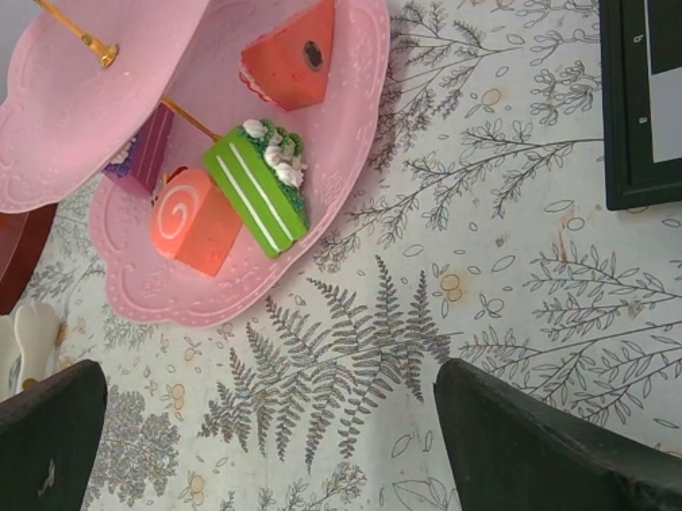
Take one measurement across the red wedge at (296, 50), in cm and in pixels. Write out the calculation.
Physical size ≈ 5.1 cm
Edge pixels: (247, 46), (331, 54)
Apparent size = √((331 − 247)² + (54 − 46)²) = 84 px
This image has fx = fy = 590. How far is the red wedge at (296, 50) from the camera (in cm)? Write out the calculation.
Depth = focal length × physical size ÷ apparent size = 590 × 5.1 ÷ 84 = 35.8 cm
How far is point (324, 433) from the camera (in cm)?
28.4
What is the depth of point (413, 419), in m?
0.256
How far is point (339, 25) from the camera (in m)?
0.348
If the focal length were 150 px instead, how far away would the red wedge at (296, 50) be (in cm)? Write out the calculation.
Depth = focal length × physical size ÷ apparent size = 150 × 5.1 ÷ 84 = 9.1 cm
